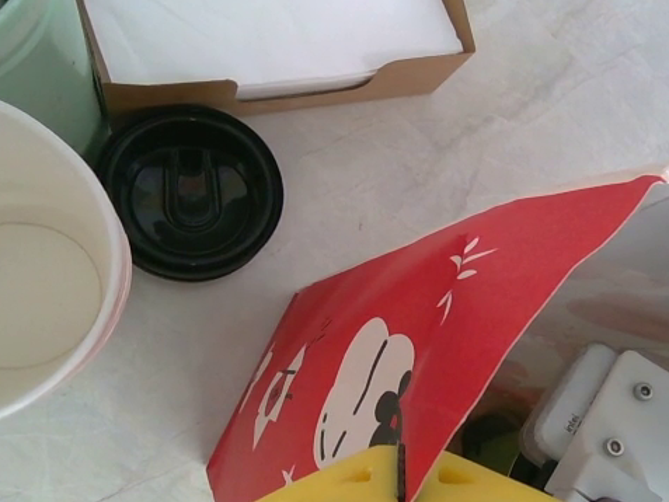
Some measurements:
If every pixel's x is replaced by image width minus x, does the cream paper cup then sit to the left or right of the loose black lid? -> right
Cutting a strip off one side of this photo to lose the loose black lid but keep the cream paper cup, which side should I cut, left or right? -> right
